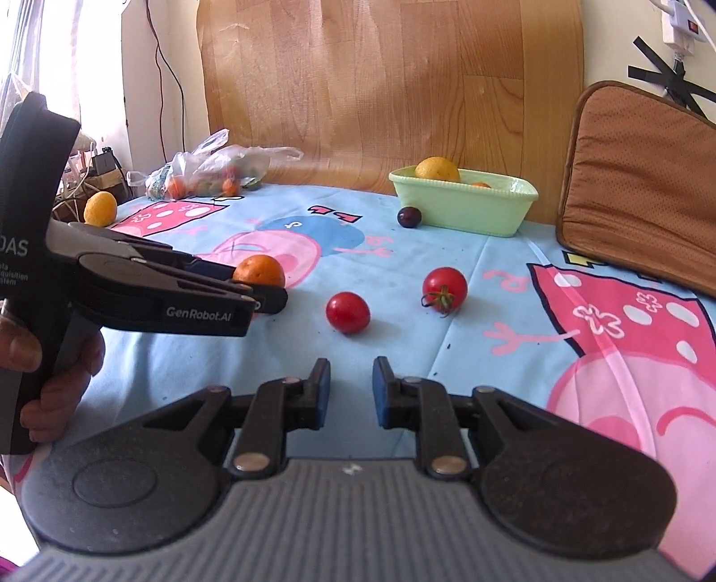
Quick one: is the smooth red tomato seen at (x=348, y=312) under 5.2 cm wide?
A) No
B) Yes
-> B
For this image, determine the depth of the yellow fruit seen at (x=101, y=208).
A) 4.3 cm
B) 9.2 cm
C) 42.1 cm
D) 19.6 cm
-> C
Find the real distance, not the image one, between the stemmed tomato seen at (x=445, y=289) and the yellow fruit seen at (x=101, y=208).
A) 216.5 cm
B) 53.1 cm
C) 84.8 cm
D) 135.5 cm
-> B
